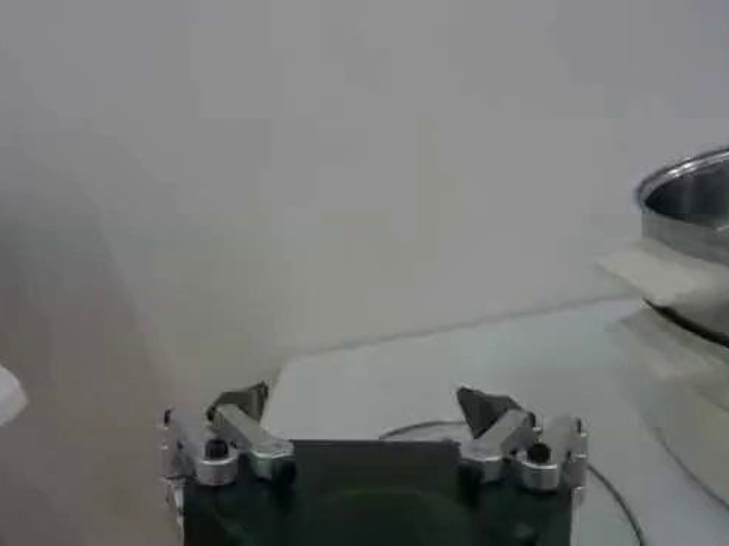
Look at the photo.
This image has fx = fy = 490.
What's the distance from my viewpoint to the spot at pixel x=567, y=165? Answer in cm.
The camera is 63.2 cm from the spot at pixel x=567, y=165.
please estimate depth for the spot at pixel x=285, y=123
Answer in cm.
Close to 64.3 cm.
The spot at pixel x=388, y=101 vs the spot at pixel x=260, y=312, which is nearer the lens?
The spot at pixel x=388, y=101 is closer to the camera.
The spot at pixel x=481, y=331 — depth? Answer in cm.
Maybe 69.3 cm.
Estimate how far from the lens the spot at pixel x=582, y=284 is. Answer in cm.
Estimated at 68.4 cm.
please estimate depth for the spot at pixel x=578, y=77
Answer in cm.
Its depth is about 59.7 cm.
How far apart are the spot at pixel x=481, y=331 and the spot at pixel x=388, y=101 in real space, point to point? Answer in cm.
About 33.5 cm, straight-line.
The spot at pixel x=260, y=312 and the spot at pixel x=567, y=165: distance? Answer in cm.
It comes to 47.4 cm.
